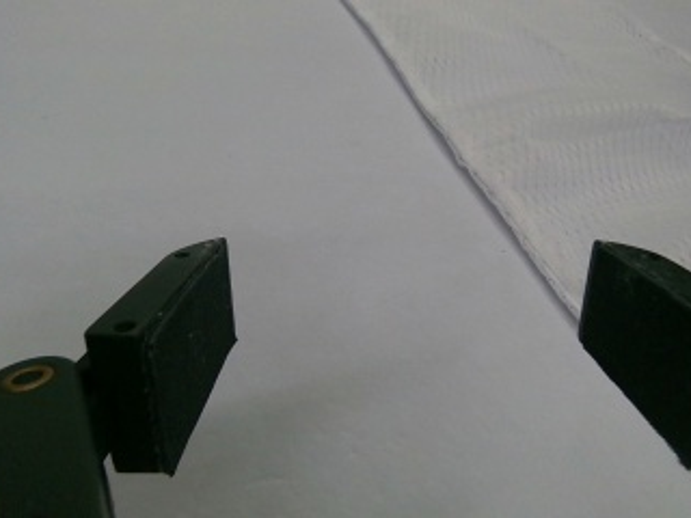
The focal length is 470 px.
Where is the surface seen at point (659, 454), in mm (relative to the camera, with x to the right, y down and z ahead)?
(106, 66, 154)

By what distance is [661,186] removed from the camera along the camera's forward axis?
0.833ft

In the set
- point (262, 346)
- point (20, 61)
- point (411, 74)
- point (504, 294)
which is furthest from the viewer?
point (411, 74)

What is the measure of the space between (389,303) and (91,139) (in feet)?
0.461

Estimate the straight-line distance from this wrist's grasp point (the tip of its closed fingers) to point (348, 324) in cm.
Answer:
5.4

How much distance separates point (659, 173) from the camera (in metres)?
0.263

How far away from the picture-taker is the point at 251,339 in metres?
0.154

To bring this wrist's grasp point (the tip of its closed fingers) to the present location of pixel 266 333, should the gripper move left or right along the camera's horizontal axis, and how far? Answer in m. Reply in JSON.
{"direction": "left", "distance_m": 0.039}

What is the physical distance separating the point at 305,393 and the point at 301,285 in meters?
0.040

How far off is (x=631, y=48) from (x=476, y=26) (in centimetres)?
14.8

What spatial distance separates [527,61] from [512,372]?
0.248m

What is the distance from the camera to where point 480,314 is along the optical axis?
0.576ft

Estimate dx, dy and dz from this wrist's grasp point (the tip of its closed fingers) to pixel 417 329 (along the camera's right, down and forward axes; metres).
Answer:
(0.013, 0.018, 0.054)

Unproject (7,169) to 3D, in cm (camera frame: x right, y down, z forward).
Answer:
(-12.7, -3.4, 17.9)

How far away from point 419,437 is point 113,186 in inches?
5.72

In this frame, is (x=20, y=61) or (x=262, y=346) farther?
(x=20, y=61)

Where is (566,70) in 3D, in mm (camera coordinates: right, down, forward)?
(158, -135, 327)

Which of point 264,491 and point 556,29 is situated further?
point 556,29

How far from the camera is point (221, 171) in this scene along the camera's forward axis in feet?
0.650

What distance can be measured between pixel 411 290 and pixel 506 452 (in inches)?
2.52

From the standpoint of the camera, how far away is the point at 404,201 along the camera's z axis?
207mm

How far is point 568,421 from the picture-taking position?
0.155 m

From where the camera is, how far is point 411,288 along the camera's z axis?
7.00 inches

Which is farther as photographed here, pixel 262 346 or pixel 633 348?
pixel 262 346

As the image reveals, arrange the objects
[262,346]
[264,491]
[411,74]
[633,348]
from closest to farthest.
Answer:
1. [633,348]
2. [264,491]
3. [262,346]
4. [411,74]

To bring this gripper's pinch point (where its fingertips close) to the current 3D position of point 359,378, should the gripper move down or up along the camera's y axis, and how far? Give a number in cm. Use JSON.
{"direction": "down", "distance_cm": 3.1}

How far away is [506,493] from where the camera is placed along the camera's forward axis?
0.450 ft
